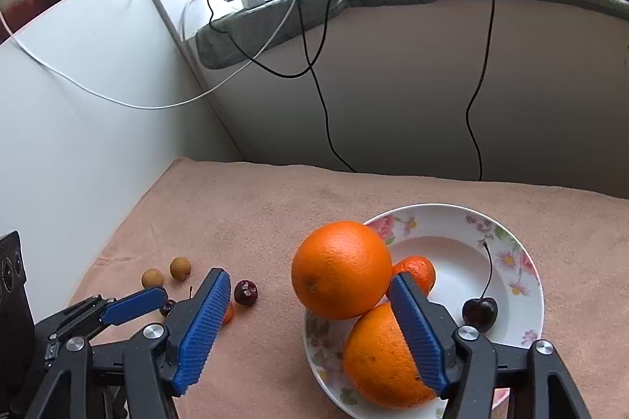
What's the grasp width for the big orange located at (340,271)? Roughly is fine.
roughly 60 mm
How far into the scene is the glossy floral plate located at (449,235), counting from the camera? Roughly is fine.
roughly 217 mm
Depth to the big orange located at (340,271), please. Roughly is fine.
roughly 157 mm
